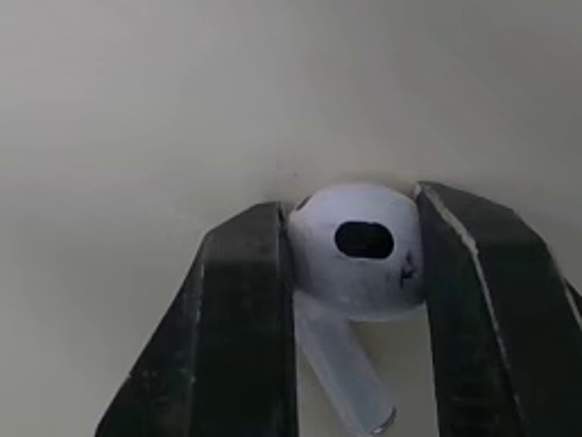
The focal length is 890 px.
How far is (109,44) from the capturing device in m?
0.100

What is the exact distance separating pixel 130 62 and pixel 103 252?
2.4cm

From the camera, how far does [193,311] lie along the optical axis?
7.6cm

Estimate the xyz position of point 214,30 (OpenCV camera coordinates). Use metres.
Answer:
(-0.009, -0.021, 0.099)

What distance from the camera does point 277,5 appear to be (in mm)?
98

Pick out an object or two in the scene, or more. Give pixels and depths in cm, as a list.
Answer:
- earbud [345,272]: 10.0 cm

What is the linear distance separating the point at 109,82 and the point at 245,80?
1.6 cm

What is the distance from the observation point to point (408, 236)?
100 millimetres

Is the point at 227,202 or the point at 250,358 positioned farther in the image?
the point at 227,202

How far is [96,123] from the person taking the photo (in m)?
0.103

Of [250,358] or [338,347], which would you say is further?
[338,347]

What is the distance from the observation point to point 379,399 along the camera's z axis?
10.6cm

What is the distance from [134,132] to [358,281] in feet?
0.102

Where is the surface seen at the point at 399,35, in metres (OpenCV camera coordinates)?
(0.012, -0.021, 0.098)

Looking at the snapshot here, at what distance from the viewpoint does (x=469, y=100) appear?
0.101 meters

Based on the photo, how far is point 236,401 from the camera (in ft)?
0.222

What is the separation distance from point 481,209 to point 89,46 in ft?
0.155
